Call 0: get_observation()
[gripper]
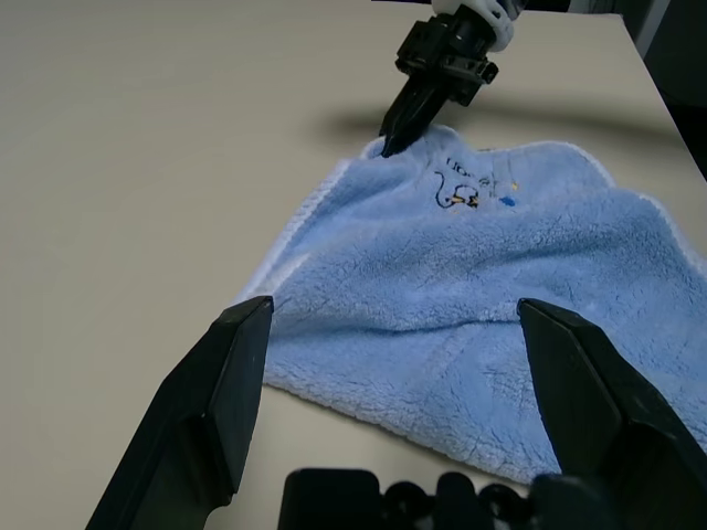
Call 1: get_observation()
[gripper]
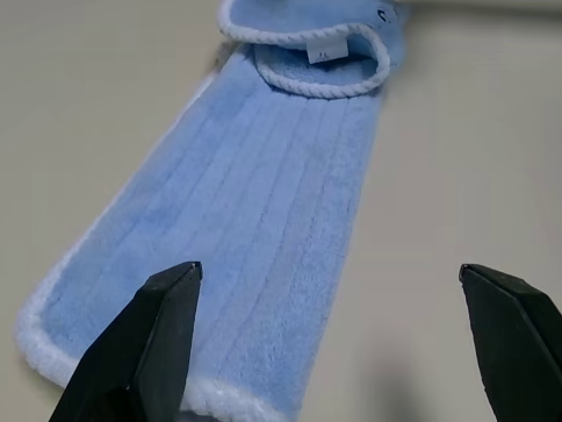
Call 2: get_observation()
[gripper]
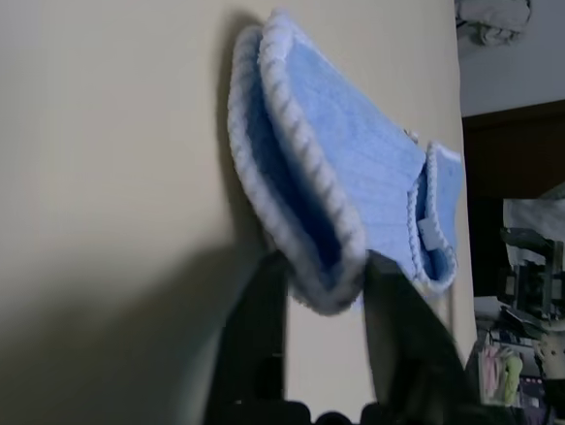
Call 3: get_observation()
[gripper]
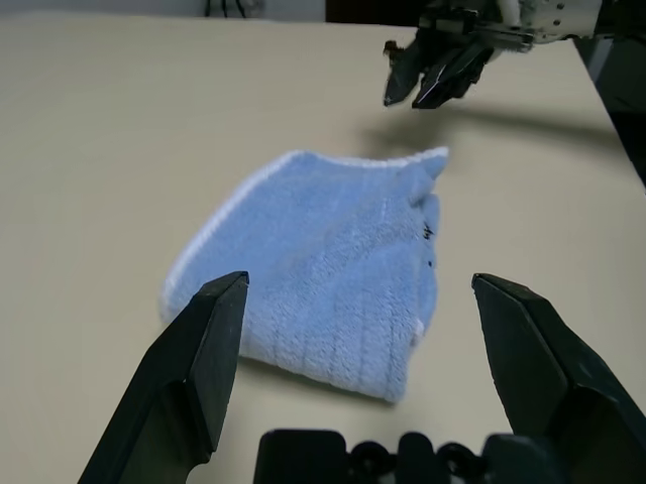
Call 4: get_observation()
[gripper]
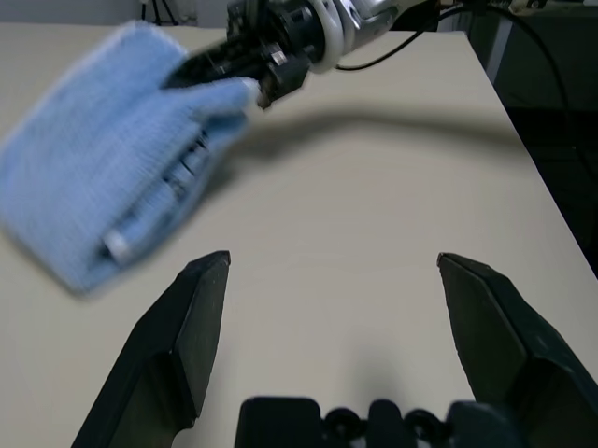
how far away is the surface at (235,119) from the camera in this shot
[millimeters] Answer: 249
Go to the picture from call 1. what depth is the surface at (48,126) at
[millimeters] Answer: 280
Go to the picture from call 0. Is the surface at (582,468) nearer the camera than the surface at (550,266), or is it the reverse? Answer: surface at (582,468)
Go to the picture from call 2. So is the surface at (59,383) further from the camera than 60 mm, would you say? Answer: Yes.
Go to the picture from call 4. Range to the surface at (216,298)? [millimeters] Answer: 109
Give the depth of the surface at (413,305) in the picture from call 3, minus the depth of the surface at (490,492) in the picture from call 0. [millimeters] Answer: 127
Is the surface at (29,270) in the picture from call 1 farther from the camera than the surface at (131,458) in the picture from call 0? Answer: Yes.
